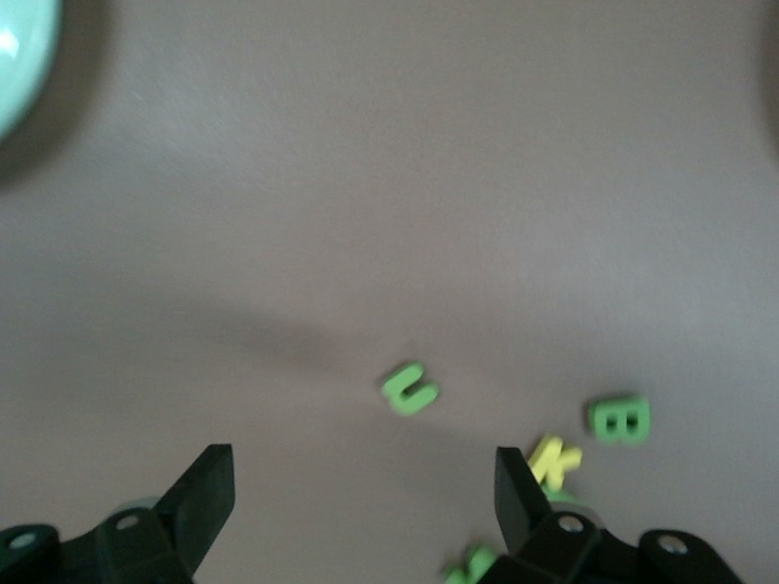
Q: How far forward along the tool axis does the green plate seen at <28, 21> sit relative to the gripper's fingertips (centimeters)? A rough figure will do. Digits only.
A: 7
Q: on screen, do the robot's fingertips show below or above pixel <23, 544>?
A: above
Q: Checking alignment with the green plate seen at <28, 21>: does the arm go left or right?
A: left
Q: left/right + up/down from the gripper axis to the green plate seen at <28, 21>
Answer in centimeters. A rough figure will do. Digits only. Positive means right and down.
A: -16, -19
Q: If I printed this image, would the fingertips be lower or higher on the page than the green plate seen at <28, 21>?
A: lower
